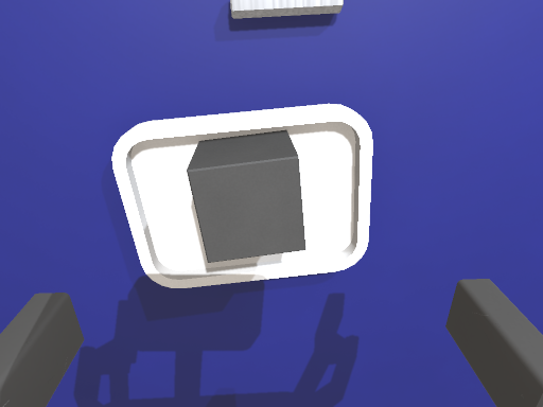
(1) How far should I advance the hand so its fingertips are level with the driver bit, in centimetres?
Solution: 7.2
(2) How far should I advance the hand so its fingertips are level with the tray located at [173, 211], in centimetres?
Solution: 7.5
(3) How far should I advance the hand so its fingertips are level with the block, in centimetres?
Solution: 3.8
